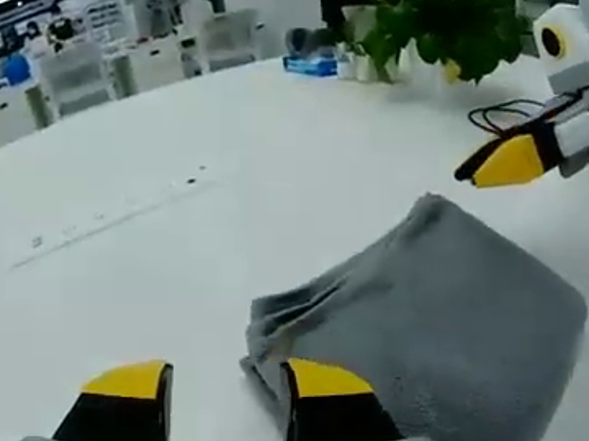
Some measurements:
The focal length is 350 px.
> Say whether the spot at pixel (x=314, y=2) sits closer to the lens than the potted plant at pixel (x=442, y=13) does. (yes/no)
No.
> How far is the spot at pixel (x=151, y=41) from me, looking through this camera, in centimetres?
Approx. 220.1 cm.
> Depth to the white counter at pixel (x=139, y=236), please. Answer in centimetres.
Approx. 32.5 cm.
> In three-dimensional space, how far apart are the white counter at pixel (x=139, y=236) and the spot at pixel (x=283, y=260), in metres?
Approx. 0.151 m.
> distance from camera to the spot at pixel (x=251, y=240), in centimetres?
Approx. 31.4 cm.
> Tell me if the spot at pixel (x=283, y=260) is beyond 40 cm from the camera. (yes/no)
No.
